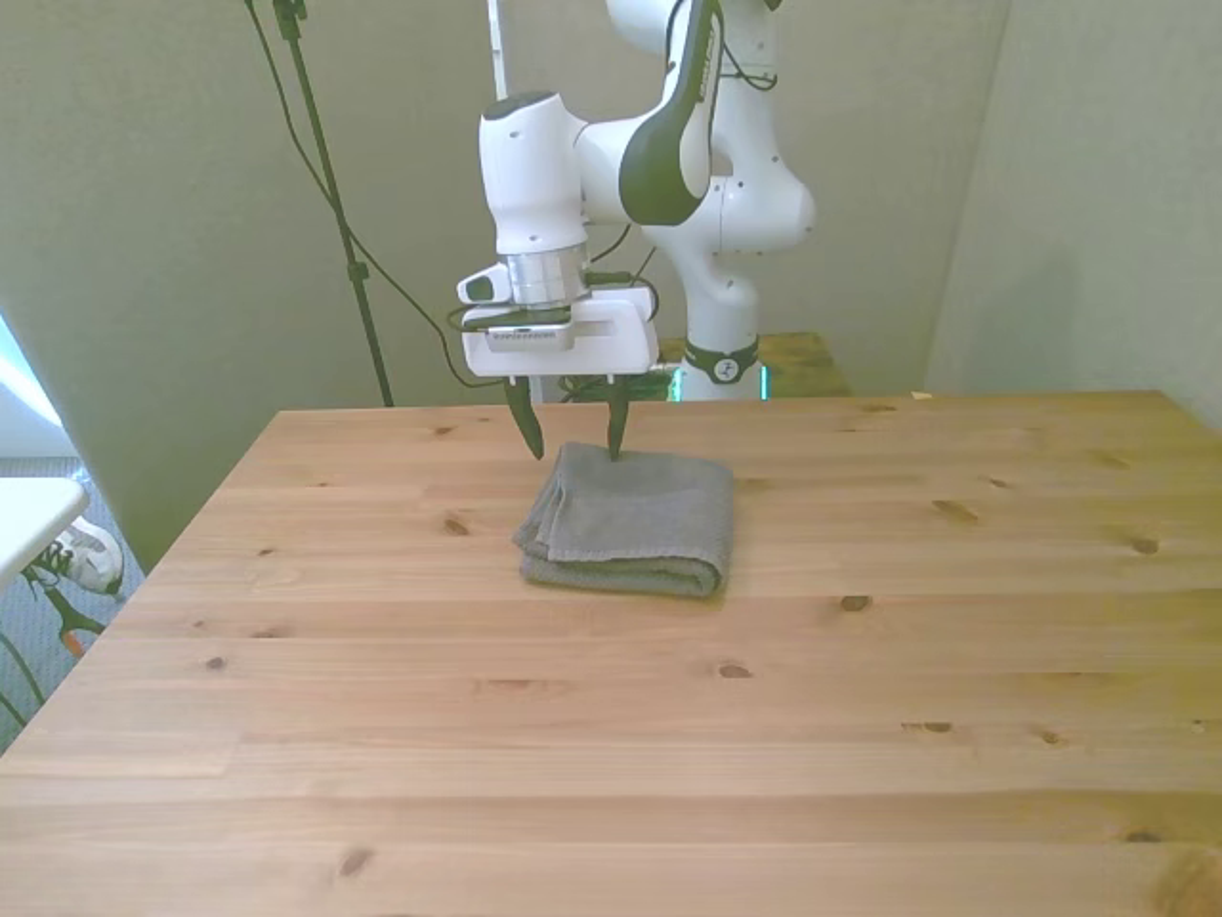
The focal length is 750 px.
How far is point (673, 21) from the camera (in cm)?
72.3
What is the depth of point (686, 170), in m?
0.673
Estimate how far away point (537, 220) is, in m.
0.671
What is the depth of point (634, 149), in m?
0.670
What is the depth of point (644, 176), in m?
0.667
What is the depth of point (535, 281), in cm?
69.0
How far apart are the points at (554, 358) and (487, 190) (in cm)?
16.7
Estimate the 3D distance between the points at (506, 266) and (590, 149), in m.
0.134
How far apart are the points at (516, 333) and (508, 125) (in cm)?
19.4
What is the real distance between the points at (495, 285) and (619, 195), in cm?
14.2
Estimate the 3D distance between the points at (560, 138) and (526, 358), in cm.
20.9
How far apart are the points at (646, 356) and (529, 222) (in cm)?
16.1
